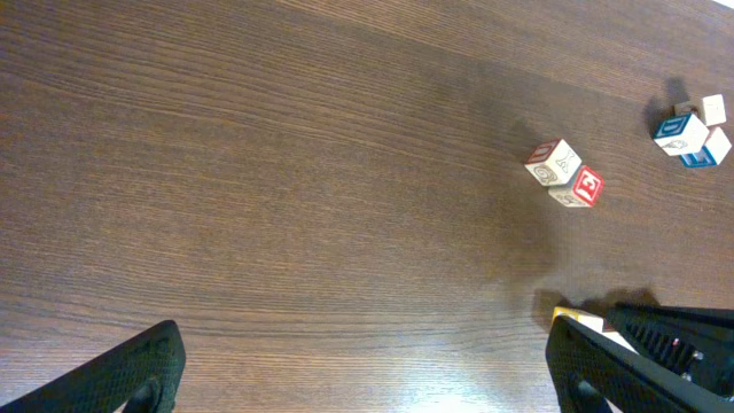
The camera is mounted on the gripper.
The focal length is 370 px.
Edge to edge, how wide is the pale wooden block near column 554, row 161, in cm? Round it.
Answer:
around 4 cm
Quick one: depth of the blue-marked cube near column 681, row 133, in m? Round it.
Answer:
around 0.38 m
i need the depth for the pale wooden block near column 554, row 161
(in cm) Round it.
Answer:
around 34 cm
